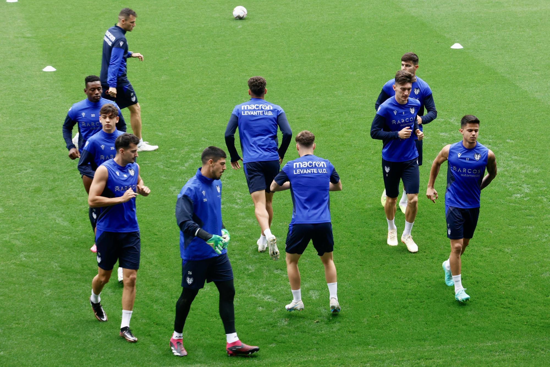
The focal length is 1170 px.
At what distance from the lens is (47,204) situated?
60.4ft

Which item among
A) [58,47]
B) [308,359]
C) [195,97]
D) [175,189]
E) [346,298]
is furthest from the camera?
[58,47]

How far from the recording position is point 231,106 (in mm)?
25297

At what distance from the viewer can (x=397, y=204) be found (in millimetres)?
18797

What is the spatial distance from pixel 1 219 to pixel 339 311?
639 cm

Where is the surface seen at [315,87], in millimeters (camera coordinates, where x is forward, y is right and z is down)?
(27062, 940, -2212)

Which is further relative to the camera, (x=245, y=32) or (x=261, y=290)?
(x=245, y=32)

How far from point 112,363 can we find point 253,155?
4.68 meters

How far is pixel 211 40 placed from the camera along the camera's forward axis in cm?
3284

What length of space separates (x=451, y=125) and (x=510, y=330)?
1122 centimetres

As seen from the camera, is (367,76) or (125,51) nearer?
(125,51)

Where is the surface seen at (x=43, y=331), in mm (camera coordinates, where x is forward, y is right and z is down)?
(12430, -2467, 1575)

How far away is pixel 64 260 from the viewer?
15.5 meters

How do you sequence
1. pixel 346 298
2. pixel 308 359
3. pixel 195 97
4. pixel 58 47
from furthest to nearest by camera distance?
1. pixel 58 47
2. pixel 195 97
3. pixel 346 298
4. pixel 308 359

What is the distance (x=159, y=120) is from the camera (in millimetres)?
24344

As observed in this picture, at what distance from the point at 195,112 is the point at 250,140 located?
967cm

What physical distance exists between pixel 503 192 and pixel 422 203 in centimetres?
130

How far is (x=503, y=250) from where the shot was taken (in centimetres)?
1566

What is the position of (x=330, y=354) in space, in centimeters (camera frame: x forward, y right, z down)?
(1177, 56, 173)

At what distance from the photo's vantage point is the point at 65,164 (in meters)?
21.0

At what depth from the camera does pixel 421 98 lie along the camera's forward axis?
16.9 m

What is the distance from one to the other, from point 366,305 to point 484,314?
4.52ft

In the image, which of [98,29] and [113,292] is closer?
[113,292]
